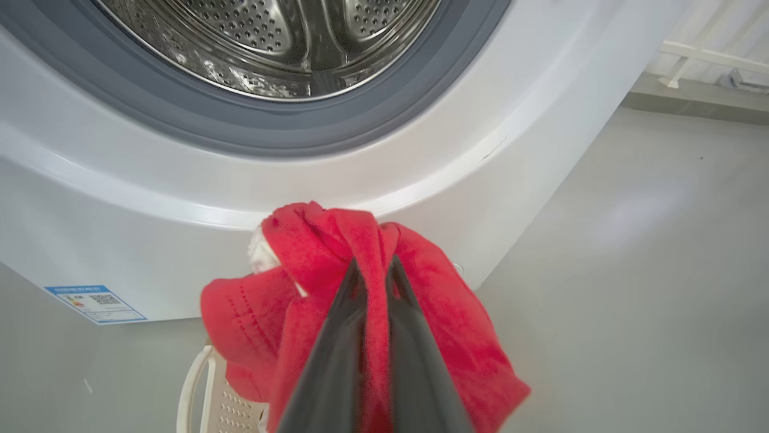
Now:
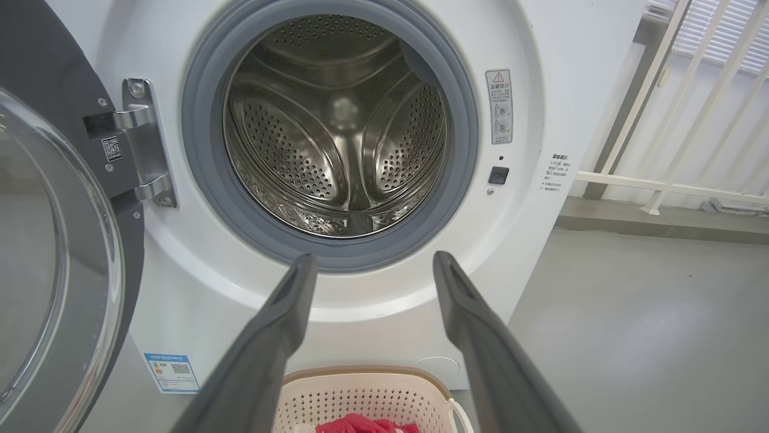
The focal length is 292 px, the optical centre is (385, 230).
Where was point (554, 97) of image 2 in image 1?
out of view
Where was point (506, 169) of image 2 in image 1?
out of view
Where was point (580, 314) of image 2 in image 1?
[585, 201]
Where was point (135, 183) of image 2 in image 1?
out of view
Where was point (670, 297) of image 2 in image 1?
[675, 180]
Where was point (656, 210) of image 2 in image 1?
[675, 82]
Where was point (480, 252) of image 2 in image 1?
[523, 113]
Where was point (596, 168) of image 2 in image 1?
hidden
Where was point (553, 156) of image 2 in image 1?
out of view
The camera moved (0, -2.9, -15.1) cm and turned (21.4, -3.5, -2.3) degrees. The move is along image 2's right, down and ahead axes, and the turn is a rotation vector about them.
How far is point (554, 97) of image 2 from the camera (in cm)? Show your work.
Same point in image 1: out of view, so can't triangulate
Estimated depth ≈ 29.5 cm
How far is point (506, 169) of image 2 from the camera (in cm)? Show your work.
Same point in image 1: out of view, so can't triangulate
Estimated depth ≈ 35.6 cm
